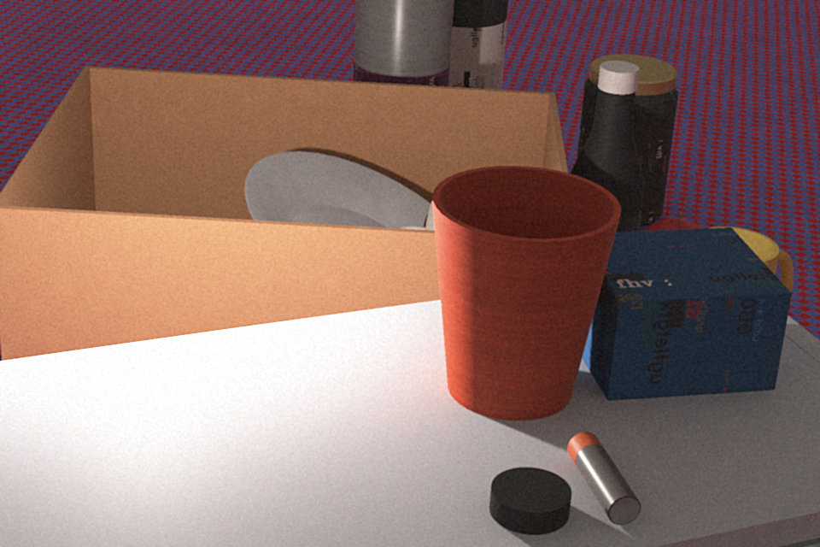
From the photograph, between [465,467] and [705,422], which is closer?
[465,467]

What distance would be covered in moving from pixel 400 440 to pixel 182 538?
116mm

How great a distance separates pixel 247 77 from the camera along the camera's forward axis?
132.8 centimetres

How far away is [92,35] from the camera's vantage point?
1948mm

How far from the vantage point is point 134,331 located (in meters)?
1.102

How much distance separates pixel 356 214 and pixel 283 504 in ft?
2.130

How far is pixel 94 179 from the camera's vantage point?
54.05 inches

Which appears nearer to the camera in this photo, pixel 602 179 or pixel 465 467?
pixel 465 467

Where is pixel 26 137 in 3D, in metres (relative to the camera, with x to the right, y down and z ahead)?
(-0.401, -0.142, 1.635)

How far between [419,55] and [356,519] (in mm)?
809

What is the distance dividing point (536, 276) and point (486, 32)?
909 mm

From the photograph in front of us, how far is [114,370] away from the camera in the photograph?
732 millimetres

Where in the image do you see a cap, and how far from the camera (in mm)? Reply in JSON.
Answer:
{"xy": [530, 501], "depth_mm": 633}

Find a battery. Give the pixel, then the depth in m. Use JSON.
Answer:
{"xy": [604, 479], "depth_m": 0.646}

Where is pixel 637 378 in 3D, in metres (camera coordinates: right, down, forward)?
(0.106, 0.049, 0.726)

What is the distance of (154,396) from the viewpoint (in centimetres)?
71.3

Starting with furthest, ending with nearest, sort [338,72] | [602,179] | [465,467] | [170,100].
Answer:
[338,72], [170,100], [602,179], [465,467]

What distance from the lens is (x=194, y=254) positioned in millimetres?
1074

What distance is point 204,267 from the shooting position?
1078mm
